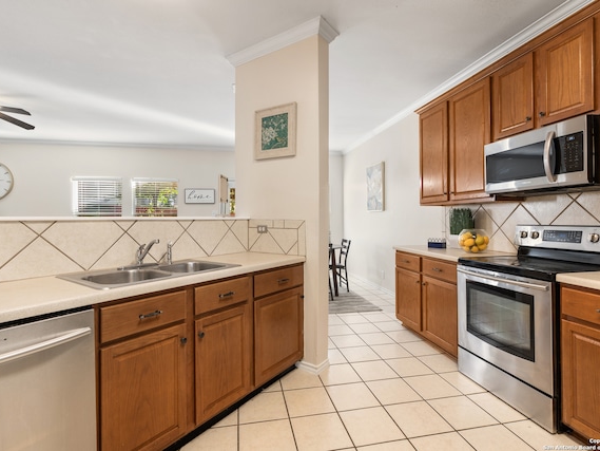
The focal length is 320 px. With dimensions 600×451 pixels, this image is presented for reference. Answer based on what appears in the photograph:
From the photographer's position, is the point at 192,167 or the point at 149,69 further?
the point at 192,167

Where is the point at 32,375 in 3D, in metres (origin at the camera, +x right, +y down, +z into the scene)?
(-0.92, 0.51, 1.10)

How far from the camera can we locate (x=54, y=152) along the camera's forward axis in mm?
5947

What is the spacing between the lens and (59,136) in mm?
5715

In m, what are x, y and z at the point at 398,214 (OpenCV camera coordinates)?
(1.40, -0.15, 4.63)

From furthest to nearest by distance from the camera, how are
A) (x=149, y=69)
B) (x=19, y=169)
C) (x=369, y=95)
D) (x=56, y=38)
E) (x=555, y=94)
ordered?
(x=19, y=169)
(x=369, y=95)
(x=149, y=69)
(x=56, y=38)
(x=555, y=94)

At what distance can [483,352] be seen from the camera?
220 centimetres

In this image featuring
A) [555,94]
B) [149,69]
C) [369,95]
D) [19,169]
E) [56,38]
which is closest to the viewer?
[555,94]

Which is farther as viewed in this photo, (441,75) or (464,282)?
(441,75)

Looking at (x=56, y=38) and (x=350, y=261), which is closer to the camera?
(x=56, y=38)

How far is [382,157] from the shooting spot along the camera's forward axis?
5090 millimetres

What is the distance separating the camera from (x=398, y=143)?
460cm

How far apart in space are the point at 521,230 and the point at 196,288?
2437mm

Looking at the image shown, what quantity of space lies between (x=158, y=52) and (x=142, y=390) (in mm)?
2777

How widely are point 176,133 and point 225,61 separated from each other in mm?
2980

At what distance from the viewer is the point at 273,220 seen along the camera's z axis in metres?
2.66

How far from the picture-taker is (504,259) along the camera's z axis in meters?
2.35

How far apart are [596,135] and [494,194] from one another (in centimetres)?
77

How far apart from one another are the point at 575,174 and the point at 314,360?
2057 mm

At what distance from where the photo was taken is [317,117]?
243 cm

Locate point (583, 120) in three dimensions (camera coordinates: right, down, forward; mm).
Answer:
(1615, -595, 1863)

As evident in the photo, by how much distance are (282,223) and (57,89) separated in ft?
10.7

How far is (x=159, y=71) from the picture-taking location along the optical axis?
328 cm
